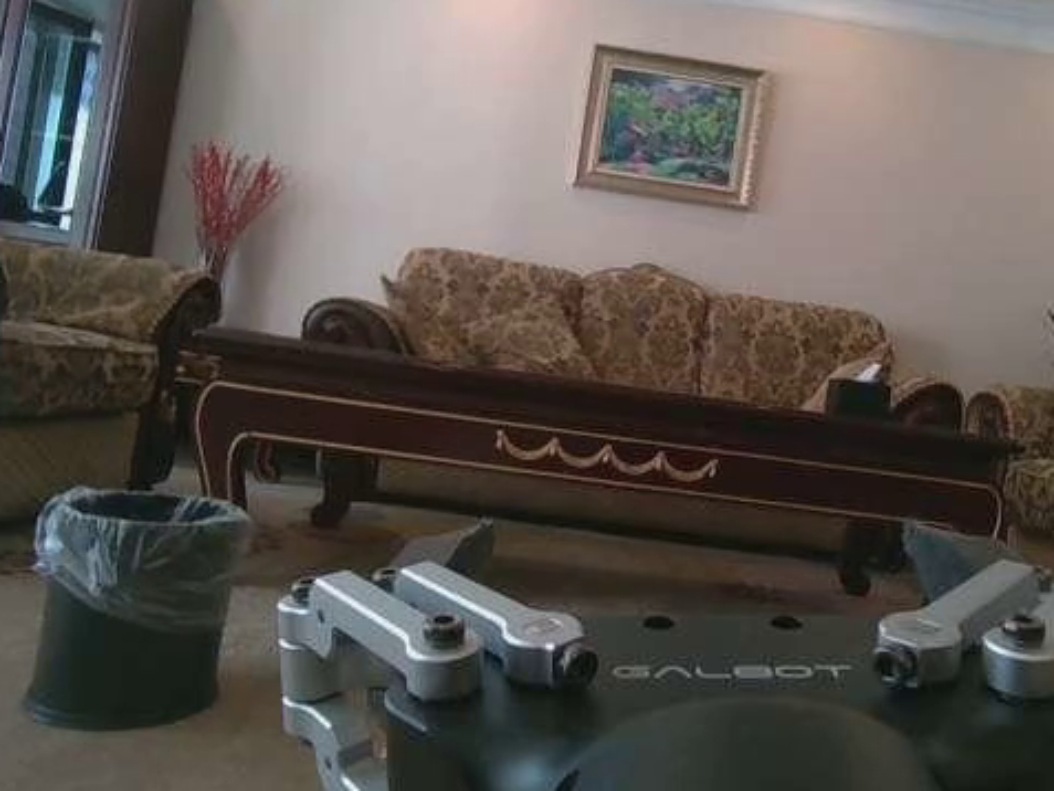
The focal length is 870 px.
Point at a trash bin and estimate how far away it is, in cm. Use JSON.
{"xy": [133, 602], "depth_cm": 107.8}
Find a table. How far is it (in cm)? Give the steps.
Location: (602, 427)
Edges: (197, 409), (1002, 525)
Size in the image = sqrt((1002 - 197)**2 + (525 - 409)**2) = 813 px
Actual size ~ 168.0 cm
Distance from the camera = focal length * actual size / size in the image = 870 * 168.0 / 813 = 179.8 cm
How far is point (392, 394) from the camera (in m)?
1.759
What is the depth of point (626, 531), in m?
2.943
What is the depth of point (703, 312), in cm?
365.6
